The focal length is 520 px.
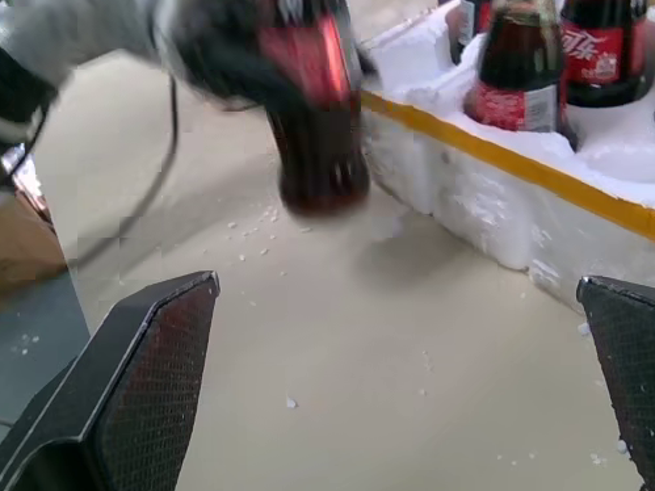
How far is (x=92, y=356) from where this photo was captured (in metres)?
0.067

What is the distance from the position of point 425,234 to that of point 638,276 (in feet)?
0.492

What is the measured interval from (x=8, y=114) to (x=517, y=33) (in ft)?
1.072

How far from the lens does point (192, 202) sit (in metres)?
0.462

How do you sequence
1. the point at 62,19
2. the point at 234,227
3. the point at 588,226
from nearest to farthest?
the point at 588,226 → the point at 62,19 → the point at 234,227

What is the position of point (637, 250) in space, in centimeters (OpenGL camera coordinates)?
(14.1, -0.2, -23.4)

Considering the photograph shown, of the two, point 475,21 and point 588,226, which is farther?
point 475,21

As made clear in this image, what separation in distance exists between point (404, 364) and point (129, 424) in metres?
0.257

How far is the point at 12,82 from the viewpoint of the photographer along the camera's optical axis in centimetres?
34.0

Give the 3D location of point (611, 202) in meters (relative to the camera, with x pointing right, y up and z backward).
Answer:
(0.127, 0.019, -0.232)

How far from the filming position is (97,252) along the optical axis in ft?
1.441

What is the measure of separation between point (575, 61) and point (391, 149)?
0.123 meters

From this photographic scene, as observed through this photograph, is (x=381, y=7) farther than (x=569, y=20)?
Yes

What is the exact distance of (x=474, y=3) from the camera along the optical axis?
14.66 inches

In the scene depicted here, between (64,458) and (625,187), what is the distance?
0.243 metres

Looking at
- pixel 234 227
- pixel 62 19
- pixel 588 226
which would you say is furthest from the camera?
pixel 234 227

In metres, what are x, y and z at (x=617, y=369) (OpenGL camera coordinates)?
(0.050, -0.021, -0.088)

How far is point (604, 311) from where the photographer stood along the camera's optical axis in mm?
93

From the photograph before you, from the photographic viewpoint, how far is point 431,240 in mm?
365

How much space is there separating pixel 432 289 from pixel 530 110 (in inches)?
4.86

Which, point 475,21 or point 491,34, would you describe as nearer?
point 491,34

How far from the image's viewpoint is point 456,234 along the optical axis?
35.3 cm

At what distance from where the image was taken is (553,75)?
27.7 centimetres
